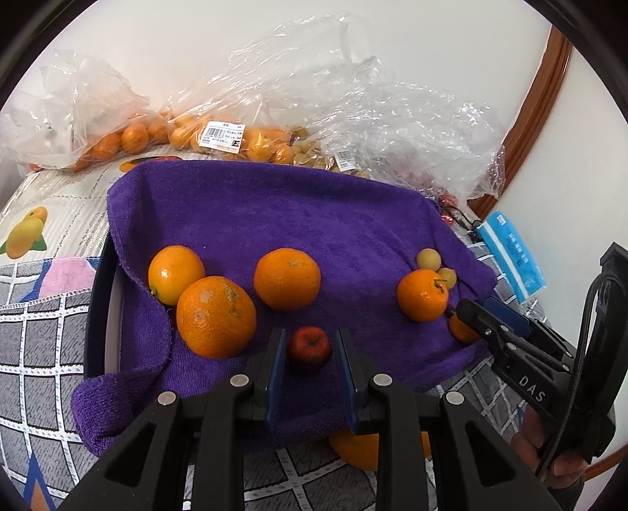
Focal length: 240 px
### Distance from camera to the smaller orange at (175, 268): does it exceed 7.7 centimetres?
Yep

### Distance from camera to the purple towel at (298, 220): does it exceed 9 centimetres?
Yep

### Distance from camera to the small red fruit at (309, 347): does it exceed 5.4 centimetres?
Yep

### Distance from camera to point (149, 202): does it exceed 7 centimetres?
Yep

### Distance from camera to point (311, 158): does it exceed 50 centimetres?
Nope

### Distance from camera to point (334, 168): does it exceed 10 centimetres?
Yep

